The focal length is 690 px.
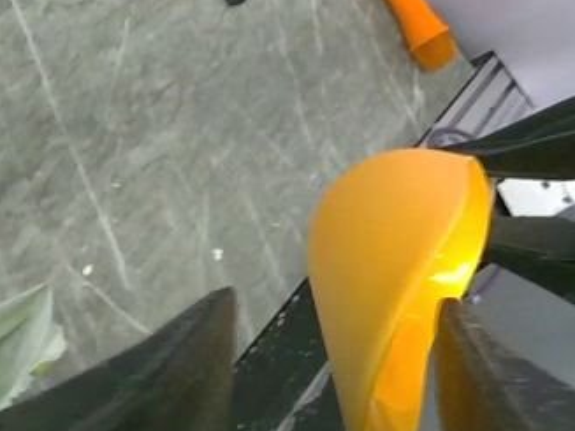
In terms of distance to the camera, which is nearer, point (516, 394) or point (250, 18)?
point (516, 394)

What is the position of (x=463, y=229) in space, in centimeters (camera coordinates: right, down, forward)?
(4.0, 0.3, 15.4)

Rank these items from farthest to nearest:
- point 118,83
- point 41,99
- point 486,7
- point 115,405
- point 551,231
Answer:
point 486,7 > point 118,83 > point 41,99 > point 551,231 > point 115,405

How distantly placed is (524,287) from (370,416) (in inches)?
27.23

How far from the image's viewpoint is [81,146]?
0.544 metres

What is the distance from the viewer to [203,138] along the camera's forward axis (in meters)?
0.602

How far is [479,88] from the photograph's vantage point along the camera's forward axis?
818mm

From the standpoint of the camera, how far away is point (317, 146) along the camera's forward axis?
66.6 centimetres

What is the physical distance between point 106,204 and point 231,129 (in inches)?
5.33

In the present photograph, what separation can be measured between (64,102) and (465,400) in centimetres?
50.0

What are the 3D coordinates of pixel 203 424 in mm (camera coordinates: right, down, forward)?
(-14, 36, 119)

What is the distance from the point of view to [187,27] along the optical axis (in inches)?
24.42

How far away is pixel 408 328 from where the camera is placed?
140 mm

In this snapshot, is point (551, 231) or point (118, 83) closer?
point (551, 231)

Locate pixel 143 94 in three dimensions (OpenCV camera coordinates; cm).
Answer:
(-11.7, -9.9, 58.1)

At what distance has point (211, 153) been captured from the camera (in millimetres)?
602

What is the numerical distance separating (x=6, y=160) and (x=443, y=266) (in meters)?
0.437

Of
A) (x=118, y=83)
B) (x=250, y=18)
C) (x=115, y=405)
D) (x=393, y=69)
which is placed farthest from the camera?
(x=393, y=69)

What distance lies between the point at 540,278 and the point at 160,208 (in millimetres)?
380

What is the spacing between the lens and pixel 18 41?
0.538 meters

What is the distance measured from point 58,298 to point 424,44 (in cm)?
46.7

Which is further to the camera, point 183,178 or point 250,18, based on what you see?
point 250,18

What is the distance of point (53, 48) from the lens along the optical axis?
55.1cm
